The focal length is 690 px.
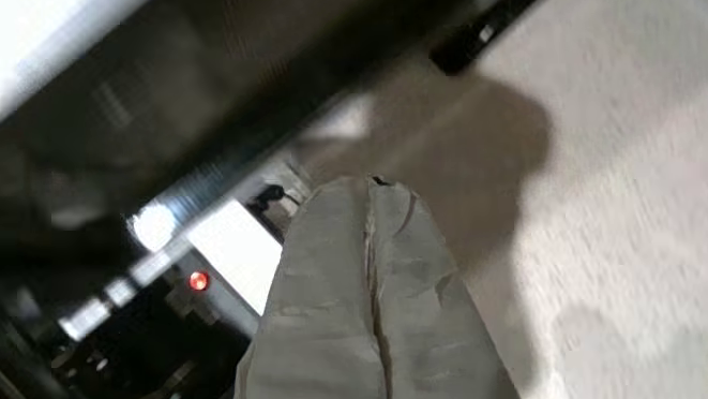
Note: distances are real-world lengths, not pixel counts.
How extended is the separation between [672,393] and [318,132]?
0.237 m

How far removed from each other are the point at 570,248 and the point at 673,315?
6.5 cm

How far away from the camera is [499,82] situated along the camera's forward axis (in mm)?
386

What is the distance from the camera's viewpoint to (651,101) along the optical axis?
384 millimetres

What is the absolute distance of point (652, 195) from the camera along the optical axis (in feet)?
1.251

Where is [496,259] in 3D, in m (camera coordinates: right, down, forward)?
(0.076, 0.033, 0.380)

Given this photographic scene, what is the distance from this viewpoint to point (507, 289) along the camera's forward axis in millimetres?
379

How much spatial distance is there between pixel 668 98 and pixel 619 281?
10.1 cm

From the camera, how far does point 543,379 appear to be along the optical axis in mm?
375

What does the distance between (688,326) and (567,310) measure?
64 millimetres

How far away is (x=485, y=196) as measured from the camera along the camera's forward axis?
1.255ft

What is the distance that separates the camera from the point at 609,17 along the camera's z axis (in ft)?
1.268

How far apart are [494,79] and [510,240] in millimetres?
88

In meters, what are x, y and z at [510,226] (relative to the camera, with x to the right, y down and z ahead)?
(0.084, 0.015, 0.381)

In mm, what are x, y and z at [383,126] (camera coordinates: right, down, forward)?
(15, -40, 386)

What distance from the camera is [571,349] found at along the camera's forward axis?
376mm

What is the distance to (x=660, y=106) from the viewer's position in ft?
1.260
